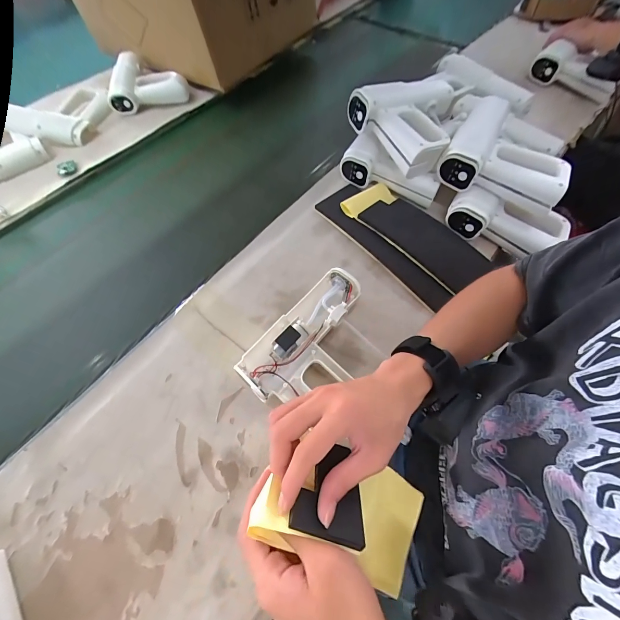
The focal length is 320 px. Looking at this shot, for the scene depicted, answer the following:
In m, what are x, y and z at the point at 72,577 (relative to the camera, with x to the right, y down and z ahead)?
(-0.256, 0.288, 0.344)

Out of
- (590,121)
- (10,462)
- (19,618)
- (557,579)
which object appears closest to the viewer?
(557,579)

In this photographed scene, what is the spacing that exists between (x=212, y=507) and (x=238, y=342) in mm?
207

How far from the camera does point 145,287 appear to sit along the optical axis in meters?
0.630

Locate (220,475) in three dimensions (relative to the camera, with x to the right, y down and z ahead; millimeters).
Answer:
(-109, 203, 390)

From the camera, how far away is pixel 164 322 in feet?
1.614

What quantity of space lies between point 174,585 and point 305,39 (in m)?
1.158

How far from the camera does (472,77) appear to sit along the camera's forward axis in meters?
0.688

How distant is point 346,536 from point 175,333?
14.03 inches

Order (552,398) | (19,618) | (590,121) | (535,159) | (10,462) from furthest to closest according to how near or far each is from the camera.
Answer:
1. (590,121)
2. (535,159)
3. (10,462)
4. (19,618)
5. (552,398)

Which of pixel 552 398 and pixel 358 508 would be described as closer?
pixel 358 508

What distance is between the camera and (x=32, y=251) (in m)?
0.624

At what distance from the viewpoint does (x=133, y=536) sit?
36.1 centimetres

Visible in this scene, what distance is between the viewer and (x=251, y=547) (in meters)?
0.240

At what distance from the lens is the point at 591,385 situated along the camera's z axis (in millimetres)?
241

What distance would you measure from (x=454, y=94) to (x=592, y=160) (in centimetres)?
46.1

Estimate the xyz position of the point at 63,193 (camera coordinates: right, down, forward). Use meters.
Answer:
(-0.500, -0.237, 0.647)

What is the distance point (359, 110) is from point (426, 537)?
657 millimetres

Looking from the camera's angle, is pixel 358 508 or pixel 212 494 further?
pixel 212 494

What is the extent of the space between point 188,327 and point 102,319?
0.258 metres

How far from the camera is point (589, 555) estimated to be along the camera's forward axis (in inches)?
8.23

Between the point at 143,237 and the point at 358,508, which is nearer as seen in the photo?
the point at 358,508

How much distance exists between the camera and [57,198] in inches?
25.41
